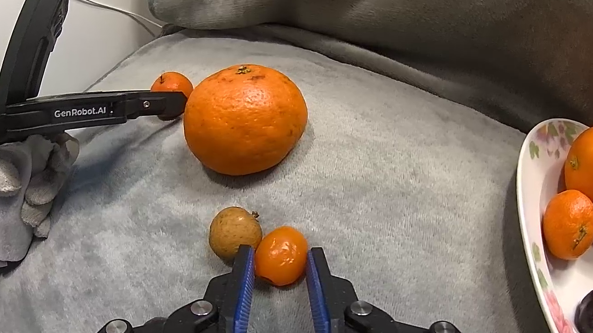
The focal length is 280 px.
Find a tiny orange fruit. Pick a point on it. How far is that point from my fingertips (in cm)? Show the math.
Where the fingertips would meet: pixel (279, 262), depth ≈ 12.9 cm
Tiny orange fruit: pixel (280, 255), depth ≈ 11.9 cm
Forward = object depth - fingertip depth = 11.9 - 12.9 = -1.0 cm
Right of the fingertips ≈ 0.0 cm
Down from the fingertips ≈ -0.6 cm
Total distance = sqrt(forward^2 + right^2 + down^2) = sqrt((-1.0)^2 + 0.0^2 + (-0.6)^2) = 1.2 cm
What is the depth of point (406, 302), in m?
0.110
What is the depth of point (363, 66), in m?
0.222
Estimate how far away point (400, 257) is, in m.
0.123
